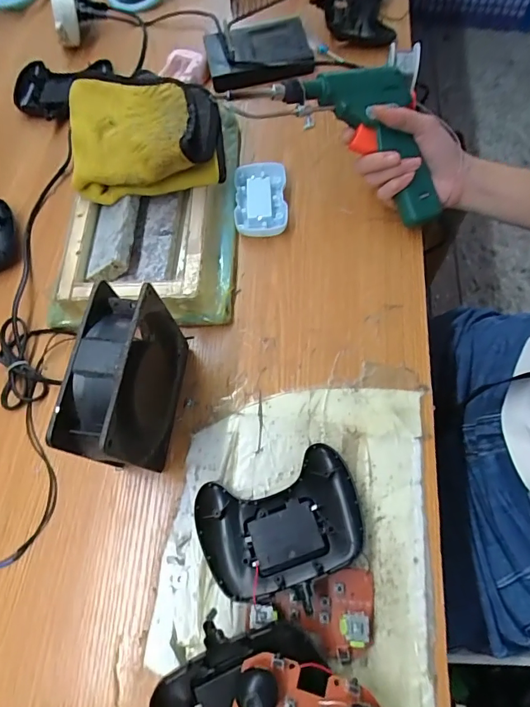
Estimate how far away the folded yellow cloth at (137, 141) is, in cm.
44.0
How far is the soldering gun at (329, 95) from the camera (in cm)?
42.0
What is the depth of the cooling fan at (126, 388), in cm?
33.3
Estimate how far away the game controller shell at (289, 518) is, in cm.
33.0
